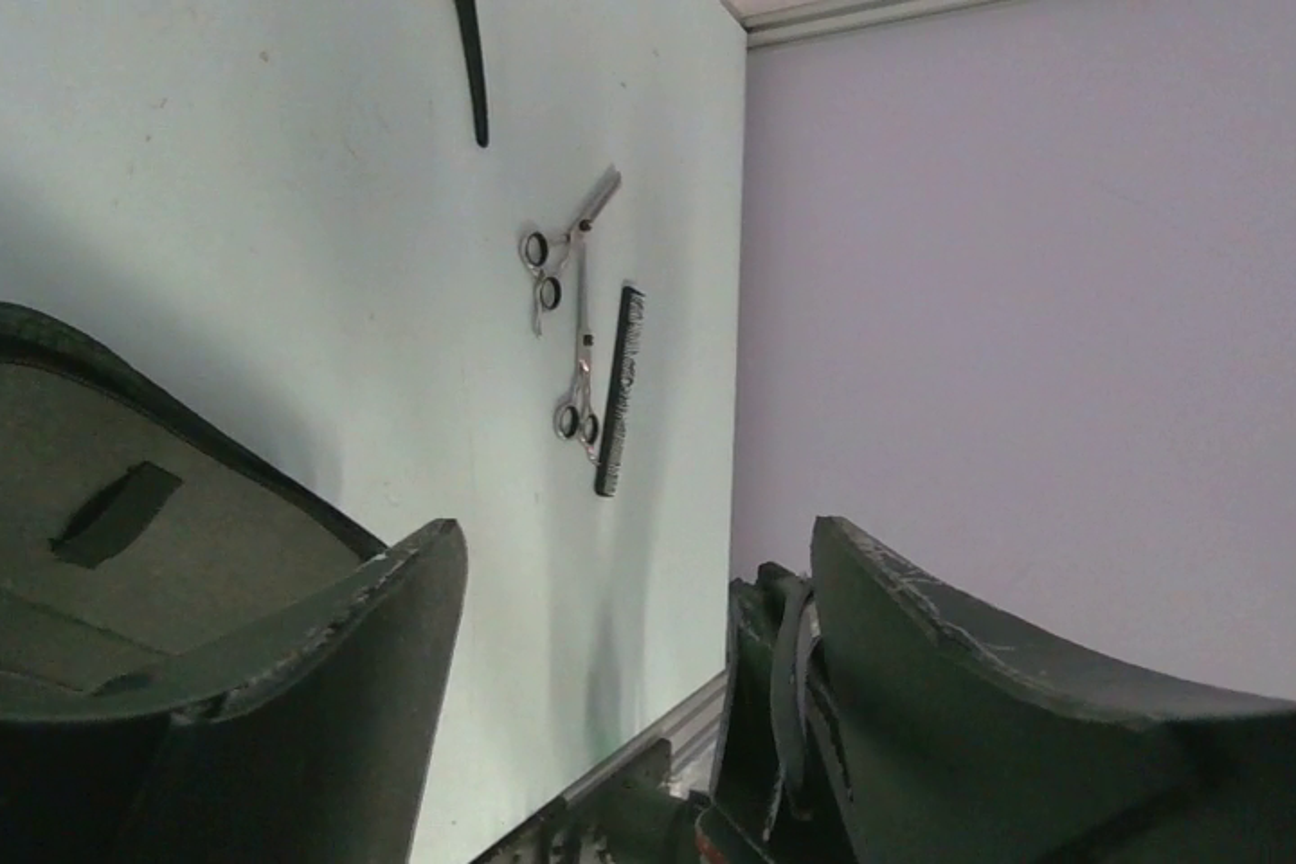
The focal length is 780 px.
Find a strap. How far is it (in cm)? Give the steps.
Pixel: (114, 517)
Edges: (69, 562), (163, 468)
Size in the image = √((163 − 69)² + (562 − 468)²) = 133 px
Physical size ≈ 4.7 cm
Depth = focal length × physical size ÷ size in the image = 780 × 4.7 ÷ 133 = 27.6 cm
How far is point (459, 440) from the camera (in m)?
0.470
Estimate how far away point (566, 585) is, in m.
0.584
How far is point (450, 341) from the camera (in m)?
0.459
